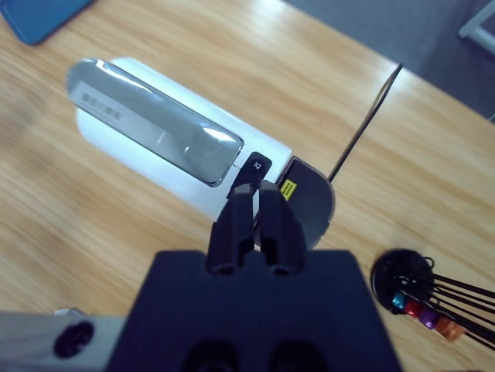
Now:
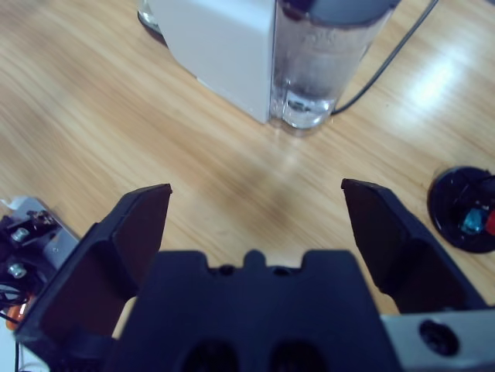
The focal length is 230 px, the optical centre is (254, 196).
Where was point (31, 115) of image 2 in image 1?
[49, 237]
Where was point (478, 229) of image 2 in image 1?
[401, 307]
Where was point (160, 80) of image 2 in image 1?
[155, 196]
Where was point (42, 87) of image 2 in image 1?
[53, 210]
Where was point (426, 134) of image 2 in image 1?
[369, 223]
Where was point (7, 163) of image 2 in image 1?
[40, 280]
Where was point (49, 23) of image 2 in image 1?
[39, 142]
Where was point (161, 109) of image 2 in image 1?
[160, 223]
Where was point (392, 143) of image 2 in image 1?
[343, 234]
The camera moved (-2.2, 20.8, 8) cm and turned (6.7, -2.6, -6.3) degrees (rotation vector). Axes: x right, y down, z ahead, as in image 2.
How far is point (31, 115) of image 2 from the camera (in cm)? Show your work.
In image 1: (49, 237)
Lens distortion: too large to triangulate
Depth by eye ~ 34.3 cm
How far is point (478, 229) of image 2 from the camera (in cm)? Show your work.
In image 1: (401, 307)
Lens distortion: too large to triangulate
Depth by eye ~ 25.1 cm
